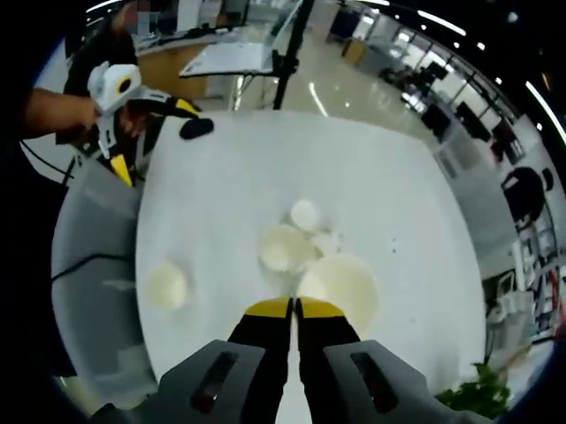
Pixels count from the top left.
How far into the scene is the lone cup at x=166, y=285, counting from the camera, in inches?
Depth: 9.2 in.
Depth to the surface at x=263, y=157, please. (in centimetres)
It's about 45.0 cm away.
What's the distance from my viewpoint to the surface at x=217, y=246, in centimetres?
It's about 33.2 cm away.
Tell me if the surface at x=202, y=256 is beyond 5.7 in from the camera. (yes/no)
Yes.
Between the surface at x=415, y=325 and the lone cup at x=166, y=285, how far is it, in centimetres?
I get 56.6 cm.
